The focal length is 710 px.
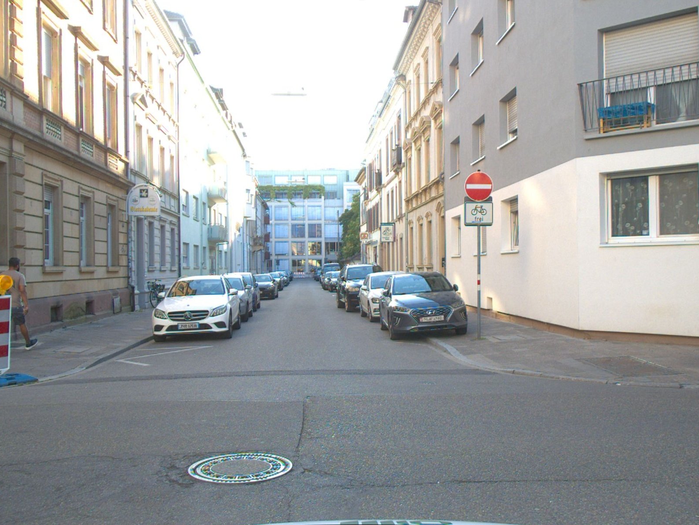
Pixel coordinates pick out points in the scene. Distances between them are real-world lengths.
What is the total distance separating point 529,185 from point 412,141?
19.0 meters

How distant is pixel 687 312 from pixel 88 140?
16897 millimetres

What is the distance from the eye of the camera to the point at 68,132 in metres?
19.5

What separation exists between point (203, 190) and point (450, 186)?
2271 centimetres

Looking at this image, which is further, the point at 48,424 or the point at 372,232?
the point at 372,232

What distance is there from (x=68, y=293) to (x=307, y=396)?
1297 cm

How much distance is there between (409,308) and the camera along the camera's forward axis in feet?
51.6

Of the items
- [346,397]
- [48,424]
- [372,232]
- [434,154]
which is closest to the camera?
[48,424]

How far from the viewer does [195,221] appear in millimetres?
41888

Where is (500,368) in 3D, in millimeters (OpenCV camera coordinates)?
(2407, 1615, 11240)

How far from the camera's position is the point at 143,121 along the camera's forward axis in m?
27.9

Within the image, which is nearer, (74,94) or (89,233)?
(74,94)

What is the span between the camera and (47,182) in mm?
17905

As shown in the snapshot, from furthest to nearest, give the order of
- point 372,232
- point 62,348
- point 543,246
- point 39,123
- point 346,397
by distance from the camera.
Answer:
1. point 372,232
2. point 39,123
3. point 543,246
4. point 62,348
5. point 346,397

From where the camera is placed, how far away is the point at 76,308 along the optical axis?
19.7 m

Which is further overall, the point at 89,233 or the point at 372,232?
the point at 372,232

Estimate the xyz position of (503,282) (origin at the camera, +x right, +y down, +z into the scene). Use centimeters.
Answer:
(417, 52, 1904)

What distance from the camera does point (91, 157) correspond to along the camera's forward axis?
21.3m

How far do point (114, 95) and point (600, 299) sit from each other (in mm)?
18234

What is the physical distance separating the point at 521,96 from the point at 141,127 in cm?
1663

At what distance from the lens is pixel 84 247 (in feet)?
70.9

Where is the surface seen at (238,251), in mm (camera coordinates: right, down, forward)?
(-10171, -955, 64692)

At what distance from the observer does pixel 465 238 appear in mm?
23528
